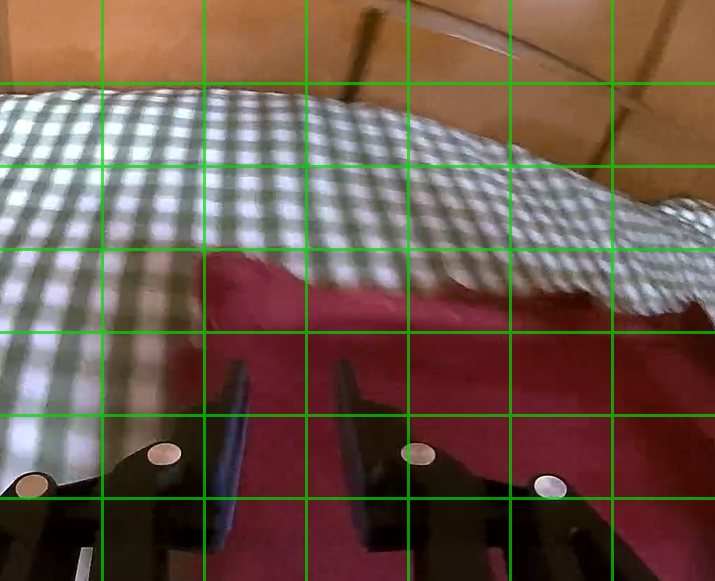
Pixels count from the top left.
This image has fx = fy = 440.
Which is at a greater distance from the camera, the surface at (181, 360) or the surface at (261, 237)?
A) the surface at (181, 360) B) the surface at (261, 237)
B
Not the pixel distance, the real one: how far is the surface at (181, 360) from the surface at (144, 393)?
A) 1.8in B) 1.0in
B
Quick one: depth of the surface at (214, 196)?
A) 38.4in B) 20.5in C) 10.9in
C
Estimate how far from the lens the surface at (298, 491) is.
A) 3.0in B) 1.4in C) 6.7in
C
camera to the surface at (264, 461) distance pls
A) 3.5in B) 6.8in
B
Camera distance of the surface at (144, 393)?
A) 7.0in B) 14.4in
A
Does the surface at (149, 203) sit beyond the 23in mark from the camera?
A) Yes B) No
B
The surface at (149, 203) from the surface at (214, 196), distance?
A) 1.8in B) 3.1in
A
